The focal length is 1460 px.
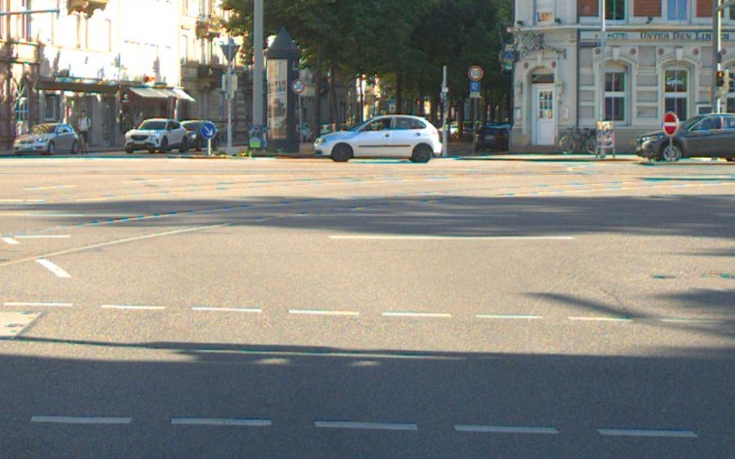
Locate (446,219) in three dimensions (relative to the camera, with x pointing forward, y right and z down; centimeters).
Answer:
(1942, 104, -13)

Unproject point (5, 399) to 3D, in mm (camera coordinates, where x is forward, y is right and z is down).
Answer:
(7363, -1834, 822)

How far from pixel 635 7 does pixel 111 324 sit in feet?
167

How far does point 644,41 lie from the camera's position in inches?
2297

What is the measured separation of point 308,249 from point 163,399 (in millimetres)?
7788

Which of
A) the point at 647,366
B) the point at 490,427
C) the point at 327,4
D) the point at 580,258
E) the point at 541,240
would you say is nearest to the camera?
the point at 490,427

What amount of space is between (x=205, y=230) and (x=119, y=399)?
9744 millimetres

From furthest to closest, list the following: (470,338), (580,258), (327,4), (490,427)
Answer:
(327,4) > (580,258) > (470,338) > (490,427)

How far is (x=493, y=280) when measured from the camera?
13.0m

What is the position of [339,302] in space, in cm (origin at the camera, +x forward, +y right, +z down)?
(1123, -22, 53)

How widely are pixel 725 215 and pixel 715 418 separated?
1363 cm

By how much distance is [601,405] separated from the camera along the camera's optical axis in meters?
7.84

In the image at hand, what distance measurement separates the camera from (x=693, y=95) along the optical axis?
58.8 metres

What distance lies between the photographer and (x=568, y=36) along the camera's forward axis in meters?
58.2

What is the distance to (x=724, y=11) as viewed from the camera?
58.5 metres

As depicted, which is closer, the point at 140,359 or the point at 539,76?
the point at 140,359

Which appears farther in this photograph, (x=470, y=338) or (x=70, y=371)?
(x=470, y=338)

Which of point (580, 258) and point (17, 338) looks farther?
point (580, 258)

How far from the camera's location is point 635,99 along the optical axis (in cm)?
5853

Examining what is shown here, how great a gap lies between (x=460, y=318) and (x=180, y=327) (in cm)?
210

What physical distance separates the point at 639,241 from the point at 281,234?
13.4ft

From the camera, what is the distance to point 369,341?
31.0 ft

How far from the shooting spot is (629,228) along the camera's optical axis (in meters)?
18.6
